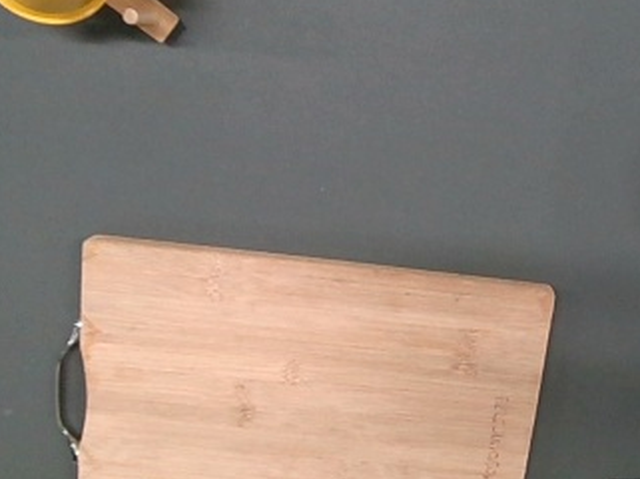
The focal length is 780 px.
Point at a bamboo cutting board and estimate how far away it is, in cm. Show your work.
Position in the image: (314, 412)
Endpoints: (89, 389), (531, 430)
Size in pixels = √((531 - 89)² + (430 - 389)²) = 444 px
Actual size ≈ 32.4 cm
Distance from the camera = focal length × actual size / size in pixels = 780 × 32.4 / 444 = 56.9 cm
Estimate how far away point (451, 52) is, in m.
0.525
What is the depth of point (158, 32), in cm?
49.9
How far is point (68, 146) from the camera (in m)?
0.527
